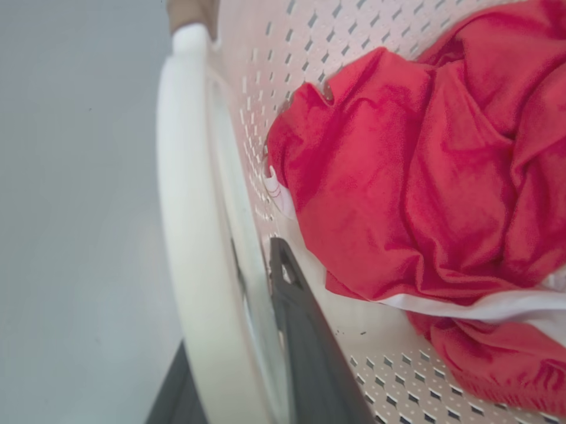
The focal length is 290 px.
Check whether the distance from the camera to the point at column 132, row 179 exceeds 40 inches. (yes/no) no
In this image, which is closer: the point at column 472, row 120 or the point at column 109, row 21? the point at column 472, row 120
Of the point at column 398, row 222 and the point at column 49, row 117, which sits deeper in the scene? the point at column 49, row 117
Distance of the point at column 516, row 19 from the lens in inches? roughly 6.7 inches
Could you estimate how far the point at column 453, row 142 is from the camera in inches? roughly 7.0 inches
